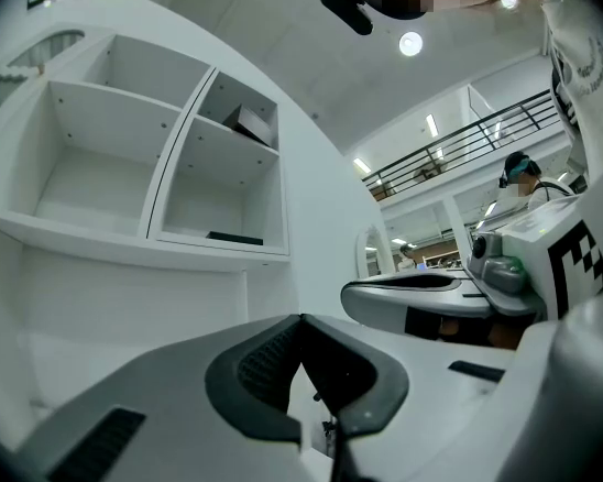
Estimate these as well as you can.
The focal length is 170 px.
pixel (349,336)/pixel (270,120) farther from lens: pixel (270,120)
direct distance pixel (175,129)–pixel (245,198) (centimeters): 38.7
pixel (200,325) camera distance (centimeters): 42.1
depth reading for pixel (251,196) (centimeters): 62.1
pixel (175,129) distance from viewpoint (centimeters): 28.1
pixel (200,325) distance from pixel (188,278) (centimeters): 14.2
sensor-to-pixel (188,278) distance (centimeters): 43.2
